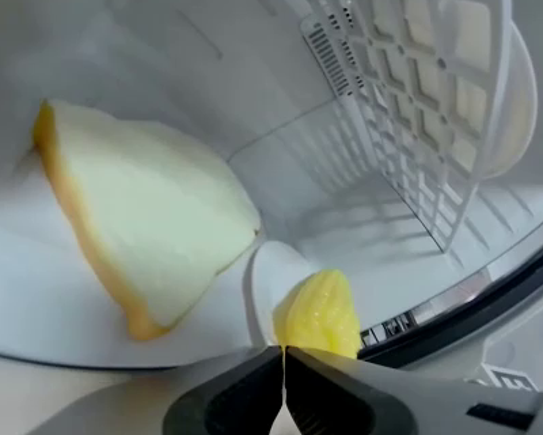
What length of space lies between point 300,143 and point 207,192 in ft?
0.52

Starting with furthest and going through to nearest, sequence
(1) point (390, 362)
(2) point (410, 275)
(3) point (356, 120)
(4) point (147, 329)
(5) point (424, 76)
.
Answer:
(3) point (356, 120) → (2) point (410, 275) → (1) point (390, 362) → (5) point (424, 76) → (4) point (147, 329)

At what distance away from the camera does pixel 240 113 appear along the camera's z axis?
19.9 cm

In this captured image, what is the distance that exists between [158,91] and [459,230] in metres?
0.29

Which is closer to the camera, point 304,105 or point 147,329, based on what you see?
point 147,329

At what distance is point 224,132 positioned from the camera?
20.8 cm

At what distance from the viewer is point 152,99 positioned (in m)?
0.16

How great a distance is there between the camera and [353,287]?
24.0 cm

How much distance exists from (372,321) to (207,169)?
0.782 ft

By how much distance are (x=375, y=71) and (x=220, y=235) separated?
6.42 inches

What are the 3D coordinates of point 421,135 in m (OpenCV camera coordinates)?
(0.110, -0.064, 0.129)

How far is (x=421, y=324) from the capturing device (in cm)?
17.9

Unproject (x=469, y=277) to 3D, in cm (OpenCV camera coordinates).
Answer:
(22.2, 6.1, 16.7)

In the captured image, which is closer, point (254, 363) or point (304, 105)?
point (254, 363)

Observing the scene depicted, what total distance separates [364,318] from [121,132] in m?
0.28

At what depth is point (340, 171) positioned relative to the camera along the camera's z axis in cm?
28.9

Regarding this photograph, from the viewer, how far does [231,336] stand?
0.12 metres

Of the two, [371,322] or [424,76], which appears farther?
[371,322]

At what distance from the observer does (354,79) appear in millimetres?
168

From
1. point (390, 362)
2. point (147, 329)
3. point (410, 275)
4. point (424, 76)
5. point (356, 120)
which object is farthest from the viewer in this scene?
point (356, 120)

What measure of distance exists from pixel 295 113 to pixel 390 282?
0.733 ft

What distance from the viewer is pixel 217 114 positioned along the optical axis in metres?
0.19

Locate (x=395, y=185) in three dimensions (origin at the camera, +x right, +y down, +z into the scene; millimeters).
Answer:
(164, -46, 248)
